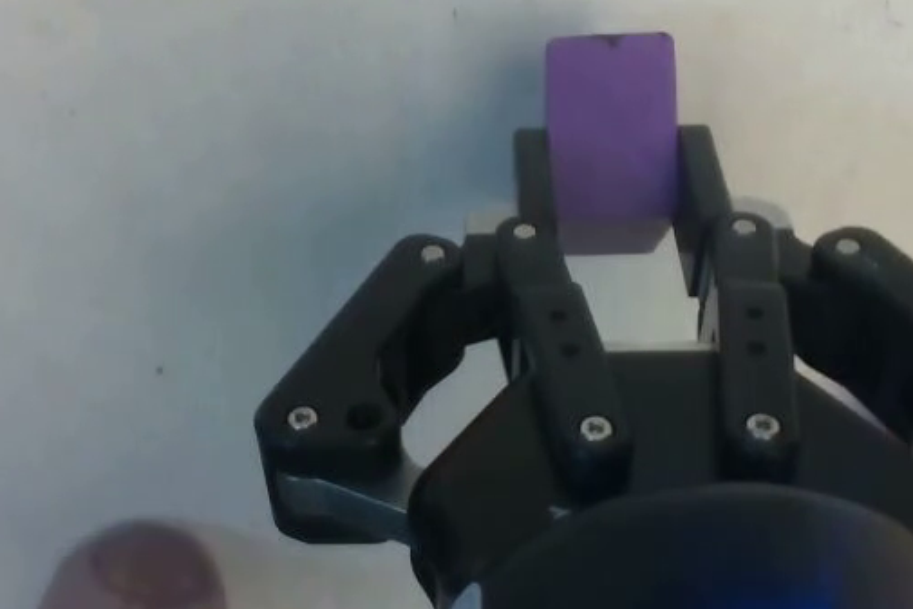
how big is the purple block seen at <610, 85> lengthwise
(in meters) It's 0.039 m long.
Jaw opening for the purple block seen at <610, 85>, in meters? roughly 0.025 m
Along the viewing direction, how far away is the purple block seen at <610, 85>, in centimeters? Somewhere near 21.7 cm.
